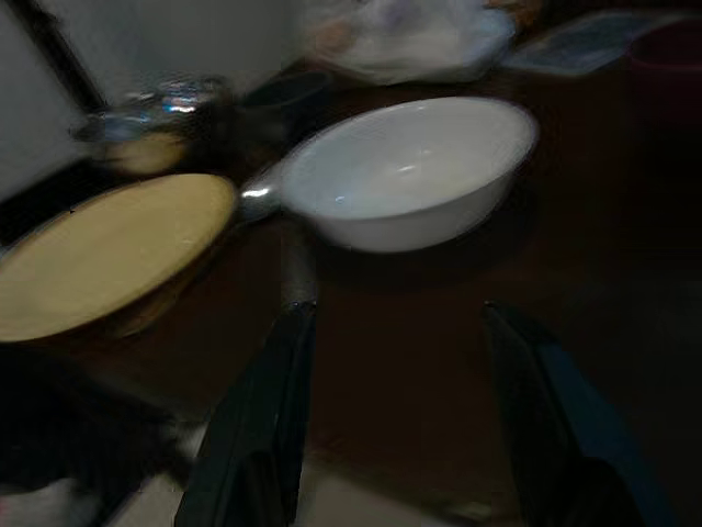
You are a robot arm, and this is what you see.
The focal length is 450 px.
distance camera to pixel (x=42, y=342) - 0.291 meters
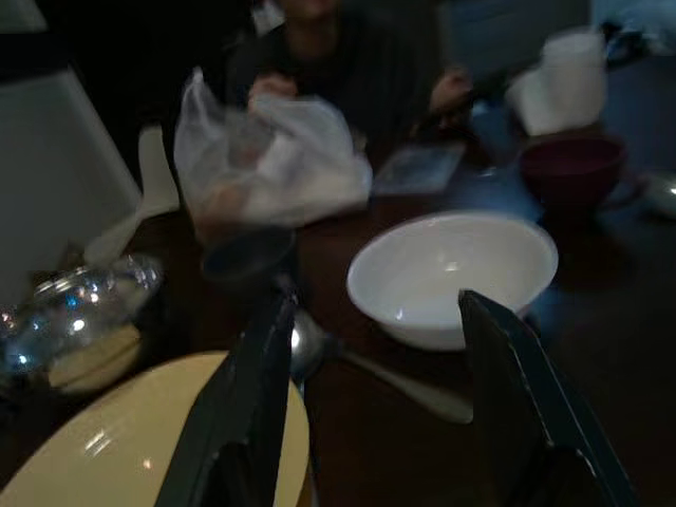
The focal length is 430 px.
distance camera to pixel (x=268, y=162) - 0.542 meters
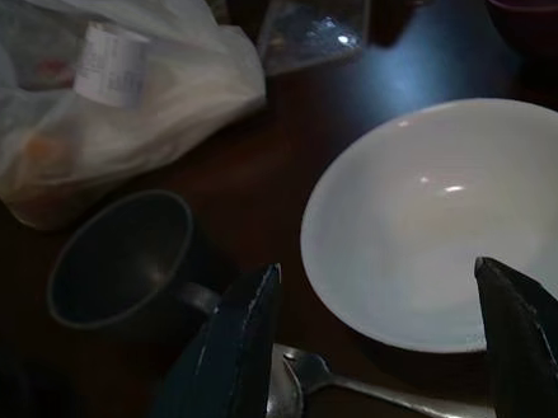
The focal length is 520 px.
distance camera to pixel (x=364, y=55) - 0.447 meters
